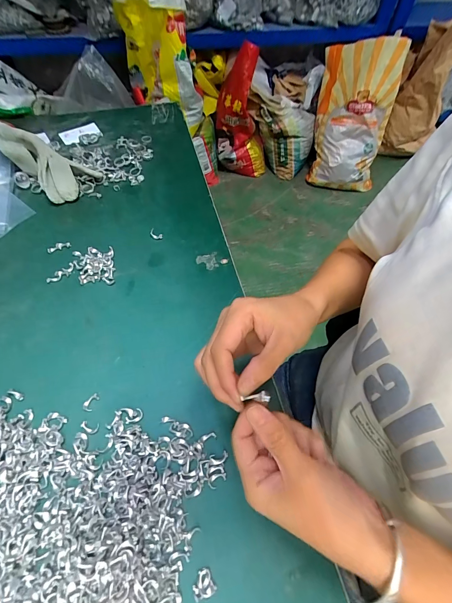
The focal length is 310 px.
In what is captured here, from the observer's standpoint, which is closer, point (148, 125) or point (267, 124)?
point (148, 125)

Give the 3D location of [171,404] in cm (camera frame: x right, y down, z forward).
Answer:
(-6.1, 11.6, 35.0)

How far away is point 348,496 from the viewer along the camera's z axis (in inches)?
7.85

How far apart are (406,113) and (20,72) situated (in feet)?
6.28

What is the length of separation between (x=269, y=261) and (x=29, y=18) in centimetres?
139.0

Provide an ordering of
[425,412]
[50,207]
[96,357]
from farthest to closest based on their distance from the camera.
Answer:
[50,207]
[96,357]
[425,412]

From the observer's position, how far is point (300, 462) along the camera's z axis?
202 millimetres

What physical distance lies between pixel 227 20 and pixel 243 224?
926 mm

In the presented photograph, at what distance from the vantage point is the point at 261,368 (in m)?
0.23

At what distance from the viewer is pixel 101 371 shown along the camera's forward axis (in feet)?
1.21

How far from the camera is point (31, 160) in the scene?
52.8 cm

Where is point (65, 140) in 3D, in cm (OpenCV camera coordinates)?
(-32.0, -32.1, 62.1)

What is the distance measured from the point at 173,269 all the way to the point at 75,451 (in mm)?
255

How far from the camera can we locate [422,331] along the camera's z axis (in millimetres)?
217

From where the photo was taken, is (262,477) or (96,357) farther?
(96,357)

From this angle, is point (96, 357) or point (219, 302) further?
point (219, 302)

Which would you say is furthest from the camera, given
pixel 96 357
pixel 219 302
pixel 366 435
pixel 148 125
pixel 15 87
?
pixel 15 87

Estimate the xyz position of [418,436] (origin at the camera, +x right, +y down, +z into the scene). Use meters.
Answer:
(0.127, 0.089, 0.205)

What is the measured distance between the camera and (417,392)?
21.2 centimetres

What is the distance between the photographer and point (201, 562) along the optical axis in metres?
0.28

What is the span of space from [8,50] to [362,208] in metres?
1.73

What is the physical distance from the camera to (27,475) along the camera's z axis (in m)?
0.30

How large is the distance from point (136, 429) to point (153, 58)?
1532 mm
